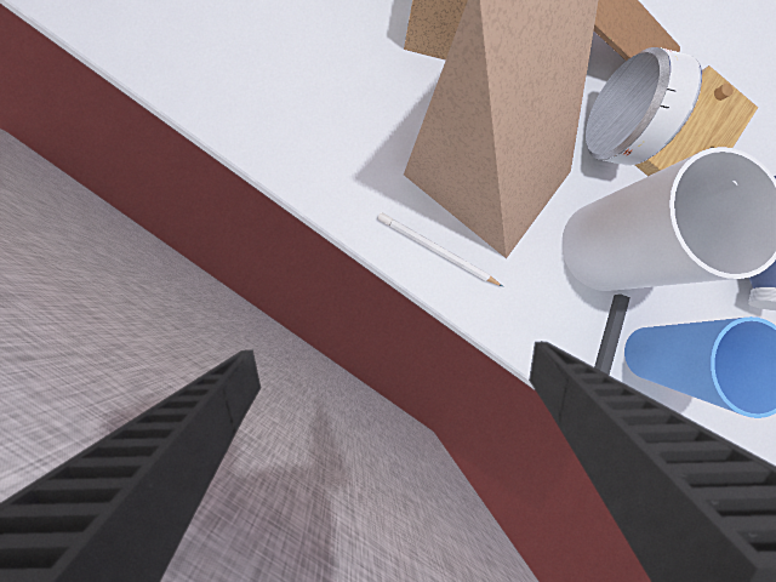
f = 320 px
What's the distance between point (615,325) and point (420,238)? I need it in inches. 7.9 in
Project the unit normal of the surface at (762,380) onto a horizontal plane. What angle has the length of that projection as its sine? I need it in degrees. 82 deg
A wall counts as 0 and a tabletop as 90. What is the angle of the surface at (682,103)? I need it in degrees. 64 deg
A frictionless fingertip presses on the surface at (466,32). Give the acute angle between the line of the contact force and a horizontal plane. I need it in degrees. 0 deg
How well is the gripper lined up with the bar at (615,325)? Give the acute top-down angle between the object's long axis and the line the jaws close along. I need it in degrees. 69 deg
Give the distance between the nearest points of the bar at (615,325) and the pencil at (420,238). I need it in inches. 4.3 in
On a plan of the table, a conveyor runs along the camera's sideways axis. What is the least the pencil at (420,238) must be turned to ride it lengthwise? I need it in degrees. 29 deg
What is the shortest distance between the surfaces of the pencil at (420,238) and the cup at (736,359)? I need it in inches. 5.2 in
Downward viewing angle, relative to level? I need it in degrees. 82 deg
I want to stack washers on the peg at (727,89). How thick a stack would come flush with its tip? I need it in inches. 0.3 in
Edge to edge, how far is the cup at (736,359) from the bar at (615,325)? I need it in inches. 0.5 in
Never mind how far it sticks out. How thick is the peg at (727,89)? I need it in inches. 0.5 in
